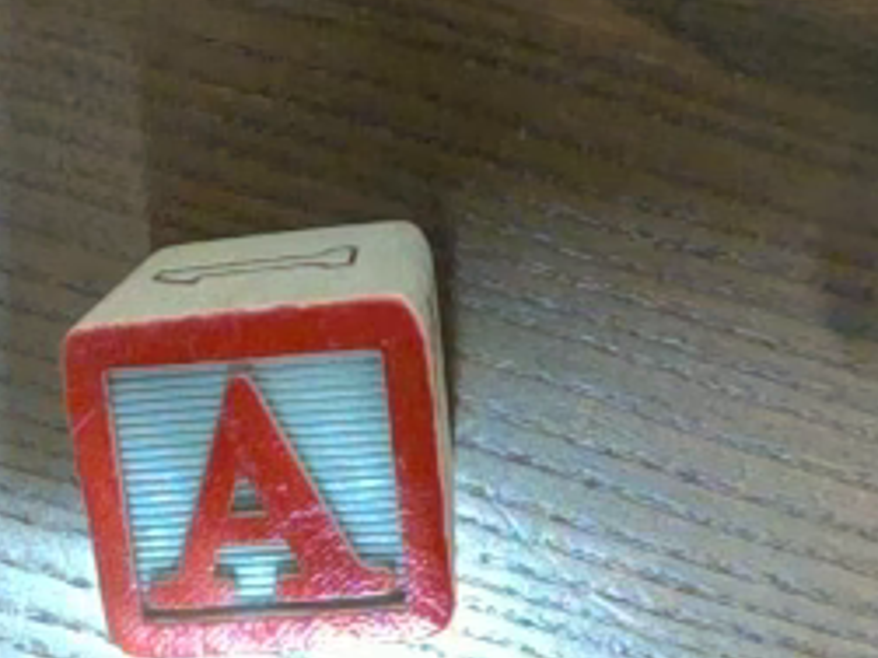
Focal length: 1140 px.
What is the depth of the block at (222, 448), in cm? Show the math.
Physical size ≈ 3.1 cm
Edges: (78, 465), (446, 424)
Apparent size = √((446 − 78)² + (465 − 424)²) = 370 px
Depth = focal length × physical size / apparent size = 1140 × 3.1 / 370 = 9.6 cm
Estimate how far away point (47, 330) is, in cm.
12.4
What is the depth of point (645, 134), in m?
0.12
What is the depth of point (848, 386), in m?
0.12
